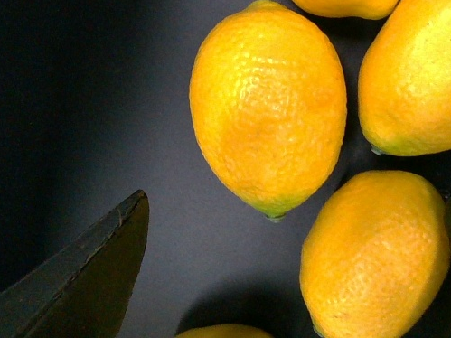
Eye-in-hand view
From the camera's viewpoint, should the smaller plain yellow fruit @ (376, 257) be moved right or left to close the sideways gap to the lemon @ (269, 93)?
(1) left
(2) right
(1)

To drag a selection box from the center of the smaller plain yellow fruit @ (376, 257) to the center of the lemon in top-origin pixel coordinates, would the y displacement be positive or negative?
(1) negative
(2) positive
(1)

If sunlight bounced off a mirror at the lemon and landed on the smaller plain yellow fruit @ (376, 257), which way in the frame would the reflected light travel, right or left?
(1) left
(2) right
(2)

